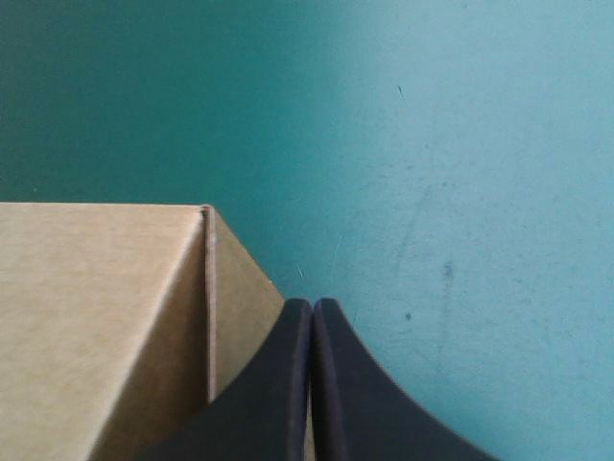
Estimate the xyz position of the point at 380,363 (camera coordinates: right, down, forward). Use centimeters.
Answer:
(4.5, 9.3, 28.5)

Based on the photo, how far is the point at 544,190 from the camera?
30.0 centimetres

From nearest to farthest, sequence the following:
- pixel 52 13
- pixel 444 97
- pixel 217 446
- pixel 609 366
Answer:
pixel 217 446
pixel 609 366
pixel 444 97
pixel 52 13

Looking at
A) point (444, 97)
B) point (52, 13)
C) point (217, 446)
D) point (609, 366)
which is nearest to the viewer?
point (217, 446)

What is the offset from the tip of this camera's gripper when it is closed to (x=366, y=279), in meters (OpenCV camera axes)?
(0.038, 0.014, 0.185)

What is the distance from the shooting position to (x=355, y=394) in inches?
3.02

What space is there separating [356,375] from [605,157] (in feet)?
0.94

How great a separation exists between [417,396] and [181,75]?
326 millimetres

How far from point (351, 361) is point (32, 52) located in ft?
1.77

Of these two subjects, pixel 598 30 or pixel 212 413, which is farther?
pixel 598 30

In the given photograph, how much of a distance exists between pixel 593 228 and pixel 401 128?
0.14 meters

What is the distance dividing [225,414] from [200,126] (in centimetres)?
35.1

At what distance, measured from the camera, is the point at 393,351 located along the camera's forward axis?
285mm

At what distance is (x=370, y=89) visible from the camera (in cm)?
36.8

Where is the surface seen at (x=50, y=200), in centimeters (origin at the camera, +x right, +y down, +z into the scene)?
(-21.8, -0.7, 40.8)

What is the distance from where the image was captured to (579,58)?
13.02 inches

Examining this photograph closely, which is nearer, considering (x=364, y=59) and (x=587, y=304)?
(x=587, y=304)

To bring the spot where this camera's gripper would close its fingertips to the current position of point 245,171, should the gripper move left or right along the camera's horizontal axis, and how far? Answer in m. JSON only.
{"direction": "left", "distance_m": 0.049}

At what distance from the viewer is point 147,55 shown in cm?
45.0

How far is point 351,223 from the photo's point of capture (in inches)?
12.86

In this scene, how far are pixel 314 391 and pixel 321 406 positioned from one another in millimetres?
15

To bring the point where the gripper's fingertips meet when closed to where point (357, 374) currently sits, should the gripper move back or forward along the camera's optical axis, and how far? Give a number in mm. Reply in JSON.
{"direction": "back", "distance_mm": 39}

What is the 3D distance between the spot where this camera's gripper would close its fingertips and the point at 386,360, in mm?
179

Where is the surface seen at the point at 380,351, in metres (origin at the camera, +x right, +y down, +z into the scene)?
(0.045, 0.087, 0.287)

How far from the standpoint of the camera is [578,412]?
248 mm

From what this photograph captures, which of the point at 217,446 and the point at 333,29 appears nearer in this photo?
the point at 217,446

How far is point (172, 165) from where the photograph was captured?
0.39 meters
